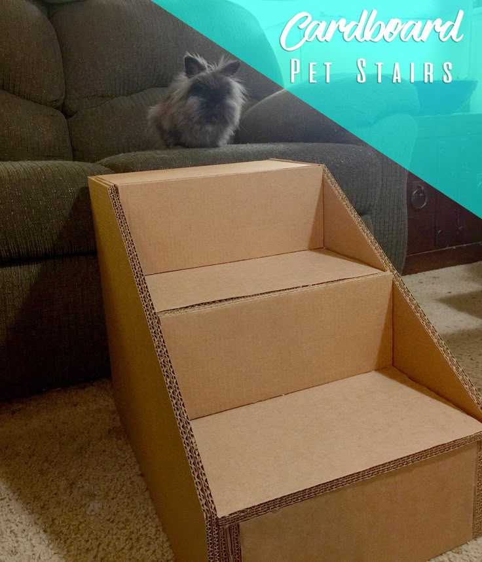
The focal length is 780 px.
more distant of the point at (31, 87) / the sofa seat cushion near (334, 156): The point at (31, 87)
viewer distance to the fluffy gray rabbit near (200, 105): 1.6 m
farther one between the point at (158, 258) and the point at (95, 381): The point at (95, 381)
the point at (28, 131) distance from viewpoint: 1.9 m
